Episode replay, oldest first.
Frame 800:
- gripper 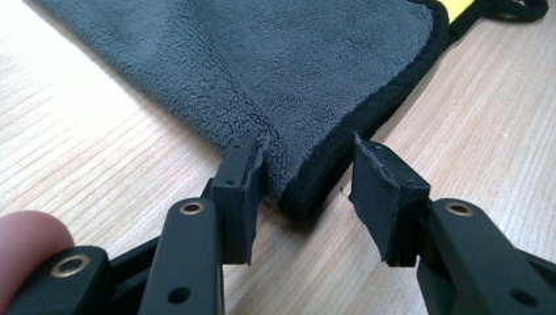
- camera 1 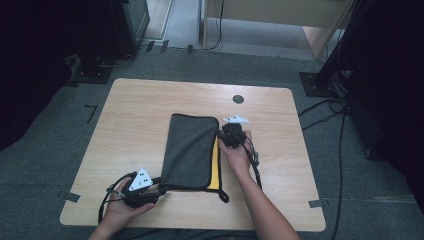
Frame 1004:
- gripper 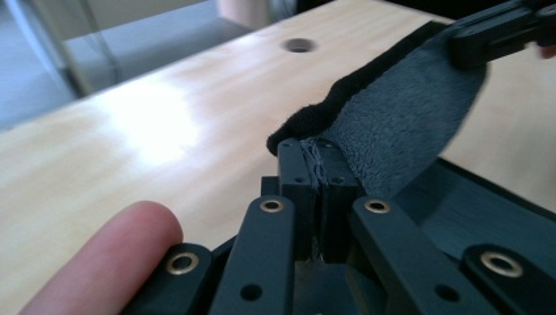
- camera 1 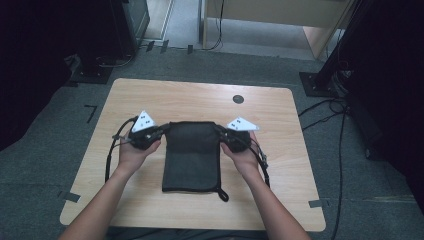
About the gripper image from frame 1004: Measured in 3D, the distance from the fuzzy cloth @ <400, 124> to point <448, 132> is 0.044m.
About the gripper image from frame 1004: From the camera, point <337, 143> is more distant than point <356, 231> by 0.075m.
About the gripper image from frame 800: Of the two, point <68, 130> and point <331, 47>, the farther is point <331, 47>.
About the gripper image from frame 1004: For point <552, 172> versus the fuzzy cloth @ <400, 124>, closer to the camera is the fuzzy cloth @ <400, 124>.
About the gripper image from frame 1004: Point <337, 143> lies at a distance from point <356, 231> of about 0.080m.
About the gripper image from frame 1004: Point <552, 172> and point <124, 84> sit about 0.467m from each other.
